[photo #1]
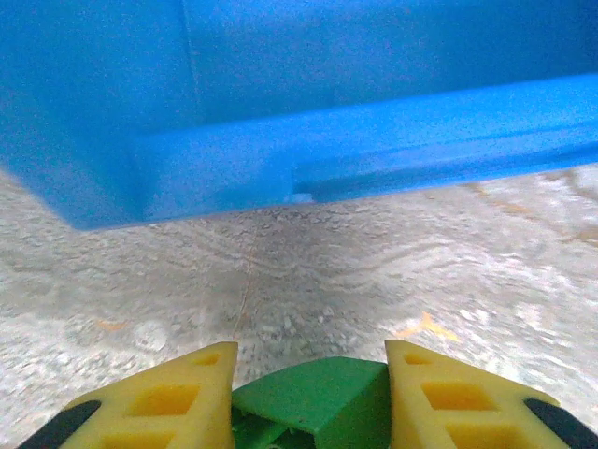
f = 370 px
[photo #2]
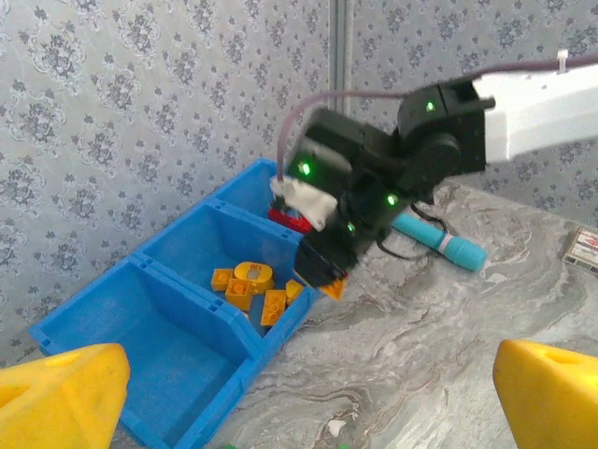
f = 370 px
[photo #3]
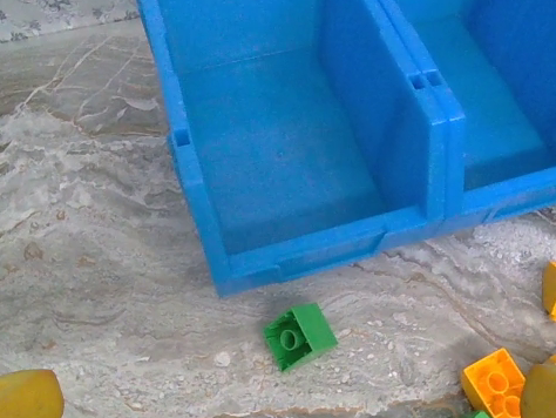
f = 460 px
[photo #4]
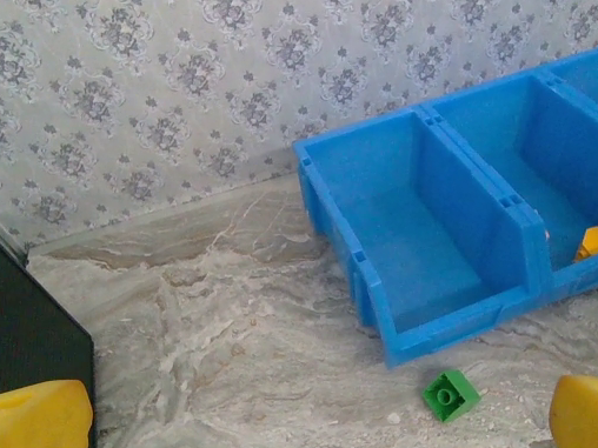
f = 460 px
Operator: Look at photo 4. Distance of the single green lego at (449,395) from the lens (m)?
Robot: ~0.390 m
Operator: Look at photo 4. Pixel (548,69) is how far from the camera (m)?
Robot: ~0.532 m
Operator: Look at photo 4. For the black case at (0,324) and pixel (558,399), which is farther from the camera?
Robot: the black case at (0,324)
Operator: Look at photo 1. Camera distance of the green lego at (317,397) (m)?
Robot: ~0.073 m
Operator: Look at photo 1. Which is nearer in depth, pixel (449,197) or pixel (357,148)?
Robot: pixel (357,148)
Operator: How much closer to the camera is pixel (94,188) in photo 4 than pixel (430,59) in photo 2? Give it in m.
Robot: 0.184 m
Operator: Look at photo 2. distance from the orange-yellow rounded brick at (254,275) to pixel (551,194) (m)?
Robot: ~0.657 m
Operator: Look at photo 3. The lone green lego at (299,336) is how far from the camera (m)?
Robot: ~0.292 m
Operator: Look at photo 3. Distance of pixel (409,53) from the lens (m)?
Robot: ~0.282 m
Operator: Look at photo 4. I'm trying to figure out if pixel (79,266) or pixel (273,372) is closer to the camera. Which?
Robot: pixel (273,372)
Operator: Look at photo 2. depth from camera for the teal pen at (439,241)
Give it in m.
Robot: ~0.640 m
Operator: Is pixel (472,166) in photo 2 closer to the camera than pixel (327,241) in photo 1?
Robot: no
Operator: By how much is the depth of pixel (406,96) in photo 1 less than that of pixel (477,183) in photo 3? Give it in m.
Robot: 0.250 m
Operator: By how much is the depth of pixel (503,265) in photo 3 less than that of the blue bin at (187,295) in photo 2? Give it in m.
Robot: 0.132 m
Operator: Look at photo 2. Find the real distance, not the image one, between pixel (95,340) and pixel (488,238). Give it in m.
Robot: ~0.677 m
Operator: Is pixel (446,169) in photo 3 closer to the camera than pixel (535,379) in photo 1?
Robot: no
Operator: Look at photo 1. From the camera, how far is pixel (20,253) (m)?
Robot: ~0.117 m
